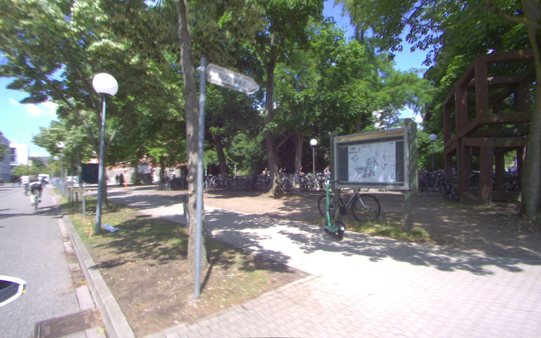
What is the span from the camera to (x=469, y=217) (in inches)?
279

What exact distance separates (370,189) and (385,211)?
3224mm

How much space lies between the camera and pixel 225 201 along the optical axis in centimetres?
1313

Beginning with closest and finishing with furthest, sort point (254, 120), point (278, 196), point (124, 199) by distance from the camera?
point (254, 120) → point (278, 196) → point (124, 199)

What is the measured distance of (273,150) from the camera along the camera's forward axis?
14.2 m

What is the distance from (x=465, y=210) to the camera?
8.46 m

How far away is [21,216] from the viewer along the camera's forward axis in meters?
10.8

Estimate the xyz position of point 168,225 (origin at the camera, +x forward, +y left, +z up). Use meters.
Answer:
(7.57, 2.79, -1.34)

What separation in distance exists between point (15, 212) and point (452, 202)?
18.0 m

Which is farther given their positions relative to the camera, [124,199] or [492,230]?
[124,199]

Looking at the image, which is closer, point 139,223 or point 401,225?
point 401,225

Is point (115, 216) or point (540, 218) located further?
point (115, 216)

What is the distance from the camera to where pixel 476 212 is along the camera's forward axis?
825 cm

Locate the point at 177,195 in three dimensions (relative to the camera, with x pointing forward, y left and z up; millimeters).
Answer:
(17839, 5999, -1297)

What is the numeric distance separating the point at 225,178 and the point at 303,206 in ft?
48.6

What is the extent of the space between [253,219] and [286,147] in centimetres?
2695

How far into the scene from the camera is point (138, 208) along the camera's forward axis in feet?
38.2

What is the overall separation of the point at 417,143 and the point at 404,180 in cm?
76

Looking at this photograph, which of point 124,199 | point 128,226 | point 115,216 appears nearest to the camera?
point 128,226

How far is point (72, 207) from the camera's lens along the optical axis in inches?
492

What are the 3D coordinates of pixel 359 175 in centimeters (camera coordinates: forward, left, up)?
(652, -209, -2)

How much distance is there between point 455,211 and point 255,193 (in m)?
10.8

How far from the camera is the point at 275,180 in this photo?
14345mm
